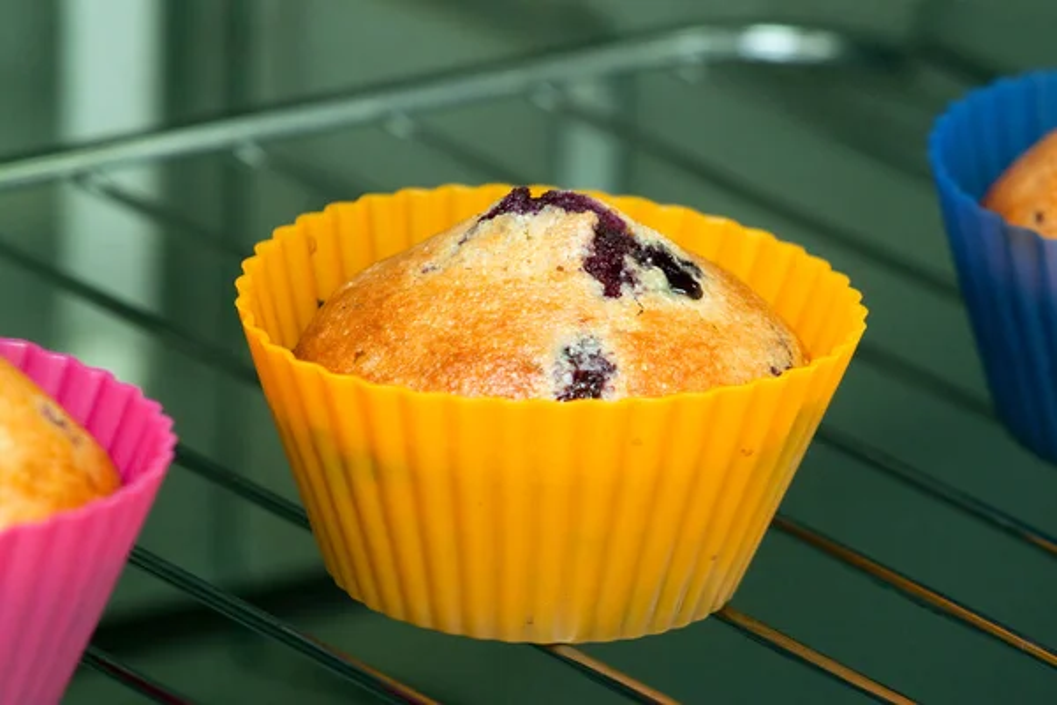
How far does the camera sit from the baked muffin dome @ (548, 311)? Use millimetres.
Around 308 millimetres
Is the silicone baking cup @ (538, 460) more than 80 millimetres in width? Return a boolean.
False
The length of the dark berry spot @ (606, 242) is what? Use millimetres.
Around 25 millimetres
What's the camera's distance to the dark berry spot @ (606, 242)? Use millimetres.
Around 316 millimetres
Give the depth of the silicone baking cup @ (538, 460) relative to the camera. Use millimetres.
Around 292 millimetres
